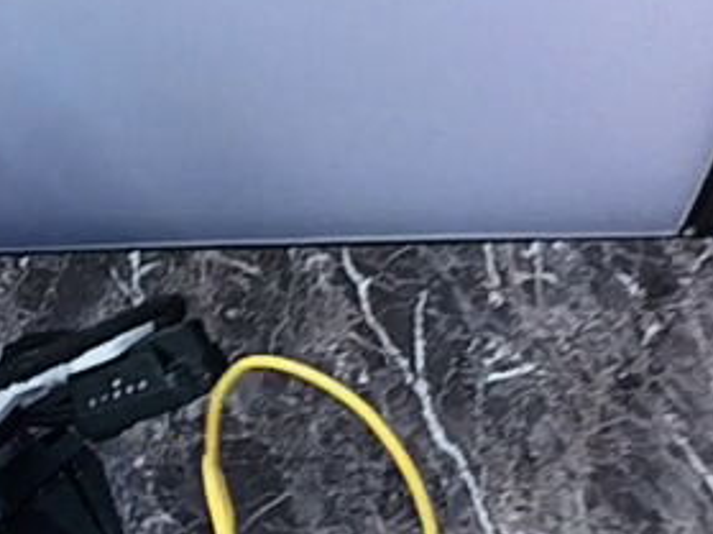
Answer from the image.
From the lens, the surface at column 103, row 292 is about 613 millimetres away.
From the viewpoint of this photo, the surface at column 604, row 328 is 664 millimetres away.
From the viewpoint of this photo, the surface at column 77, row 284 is 615 millimetres away.
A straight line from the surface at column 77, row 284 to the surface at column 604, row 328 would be 400 millimetres long.
